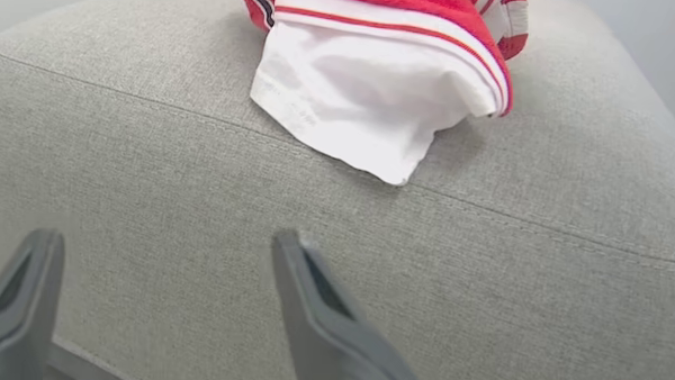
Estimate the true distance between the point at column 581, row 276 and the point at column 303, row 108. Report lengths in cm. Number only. 16.1
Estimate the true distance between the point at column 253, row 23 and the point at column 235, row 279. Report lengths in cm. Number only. 19.9
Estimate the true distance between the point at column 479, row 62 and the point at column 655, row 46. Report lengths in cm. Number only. 124.6
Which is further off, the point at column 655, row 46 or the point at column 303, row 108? point at column 655, row 46
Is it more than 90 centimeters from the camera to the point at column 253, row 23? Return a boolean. False
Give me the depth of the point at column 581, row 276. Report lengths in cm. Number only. 29.9
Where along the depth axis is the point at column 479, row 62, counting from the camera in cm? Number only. 29.0
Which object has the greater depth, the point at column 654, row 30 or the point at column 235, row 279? point at column 654, row 30
